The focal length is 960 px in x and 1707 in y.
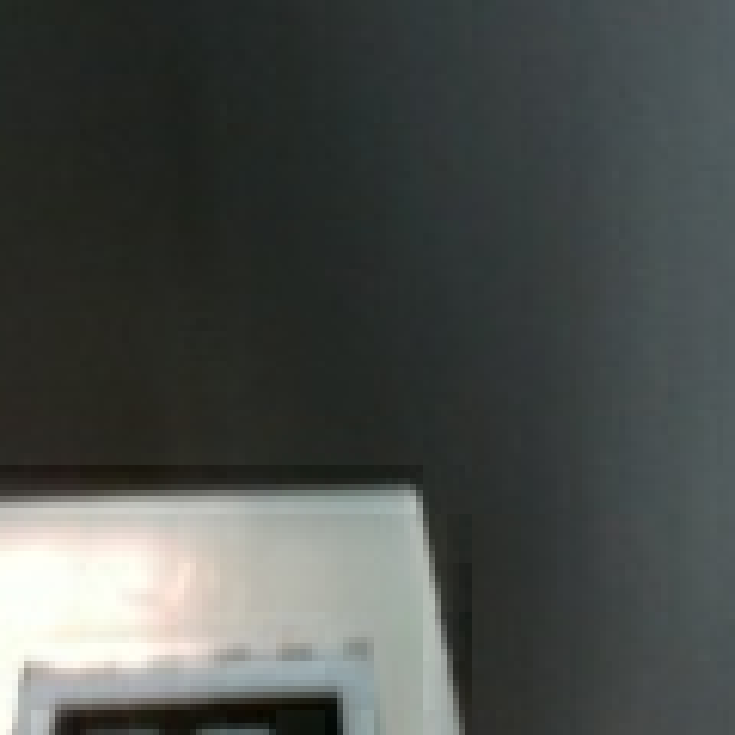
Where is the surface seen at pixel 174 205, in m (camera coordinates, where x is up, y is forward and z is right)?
(0.010, 0.099, -0.020)

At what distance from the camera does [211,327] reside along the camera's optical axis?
10.3 cm

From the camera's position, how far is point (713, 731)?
12.6 centimetres

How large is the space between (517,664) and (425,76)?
0.141 feet

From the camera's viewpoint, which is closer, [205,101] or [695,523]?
[205,101]

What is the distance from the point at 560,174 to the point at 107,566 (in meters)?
0.053

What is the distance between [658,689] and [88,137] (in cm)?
7.8

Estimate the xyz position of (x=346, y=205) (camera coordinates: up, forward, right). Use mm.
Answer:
(10, 102, -2)

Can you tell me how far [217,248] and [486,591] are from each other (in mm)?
40

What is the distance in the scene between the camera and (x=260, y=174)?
10.0 centimetres

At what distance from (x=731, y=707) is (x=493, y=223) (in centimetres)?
5.0

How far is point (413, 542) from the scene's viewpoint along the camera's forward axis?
0.357 feet

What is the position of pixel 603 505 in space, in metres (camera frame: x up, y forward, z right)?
(-0.009, 0.115, 0.027)

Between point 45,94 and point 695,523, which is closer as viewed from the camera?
point 45,94

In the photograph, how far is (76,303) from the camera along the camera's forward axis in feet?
0.328

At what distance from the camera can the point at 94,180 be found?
0.320ft

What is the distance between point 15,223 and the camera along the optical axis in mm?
97

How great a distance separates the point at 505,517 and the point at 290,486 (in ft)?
0.084

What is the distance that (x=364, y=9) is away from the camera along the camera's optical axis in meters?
0.098

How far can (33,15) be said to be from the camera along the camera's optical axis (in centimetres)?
9.3
